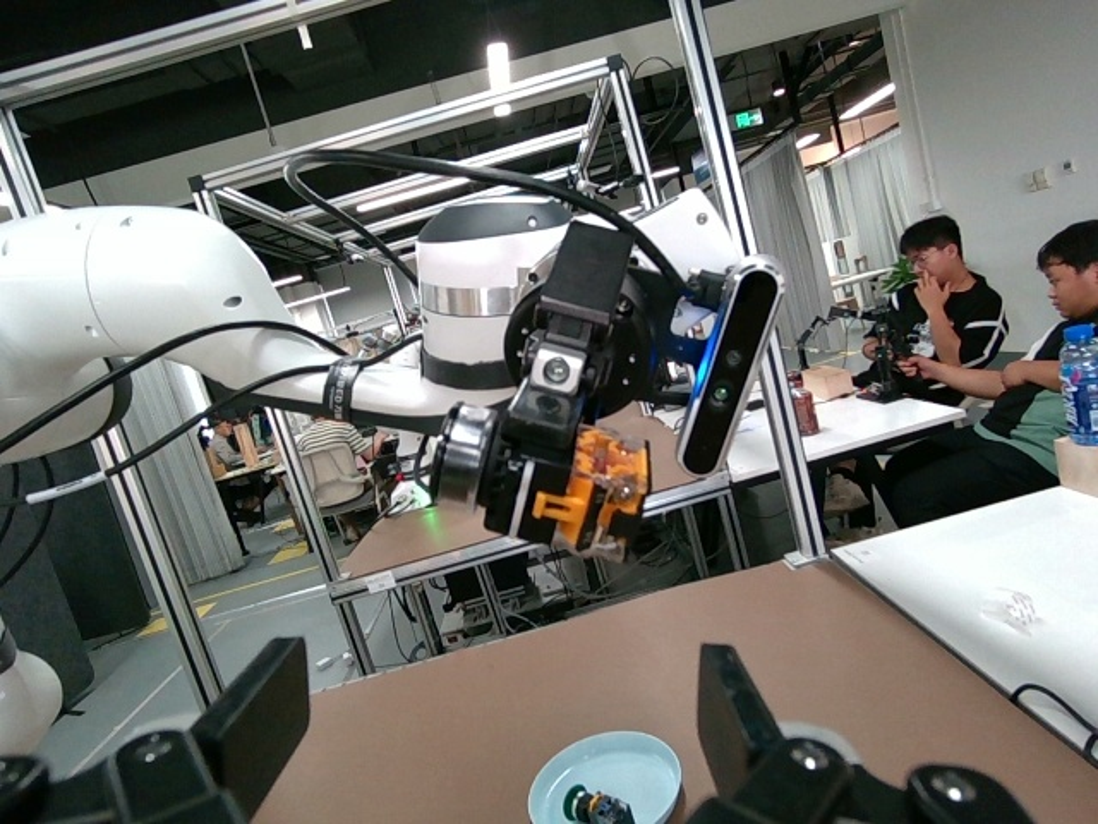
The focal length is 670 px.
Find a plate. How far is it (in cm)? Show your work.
Location: (635, 768)
Edges: (537, 777), (680, 777)
Size in the image = 680 - 537 = 143 px
Physical size ≈ 17.3 cm
Depth = focal length · physical size / size in the image = 670 · 17.3 / 143 = 81.1 cm
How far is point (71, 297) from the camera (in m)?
0.40
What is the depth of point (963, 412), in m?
2.02
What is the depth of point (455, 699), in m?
1.09
